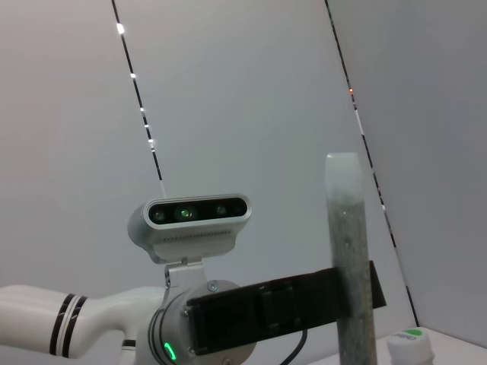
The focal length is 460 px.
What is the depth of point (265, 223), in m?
0.86
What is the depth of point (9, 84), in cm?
78.7
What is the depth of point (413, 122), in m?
0.75
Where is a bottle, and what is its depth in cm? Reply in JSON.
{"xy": [409, 345], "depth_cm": 35.2}
